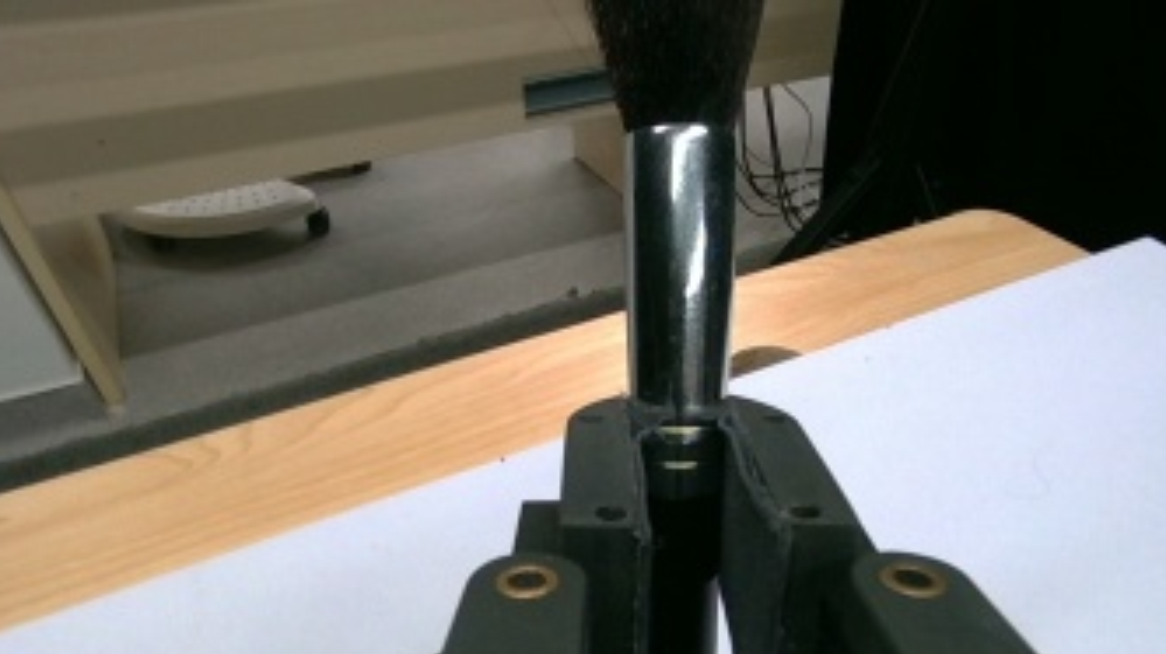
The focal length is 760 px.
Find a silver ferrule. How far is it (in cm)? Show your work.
Pixel: (677, 155)
Edge pixels: (681, 127), (681, 417)
Apparent size = 417 - 127 = 290 px
Actual size ≈ 3.1 cm
Depth = focal length × actual size / apparent size = 760 × 3.1 / 290 = 8.1 cm
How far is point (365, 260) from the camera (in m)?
1.640
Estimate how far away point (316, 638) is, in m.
0.240
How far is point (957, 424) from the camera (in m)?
0.316
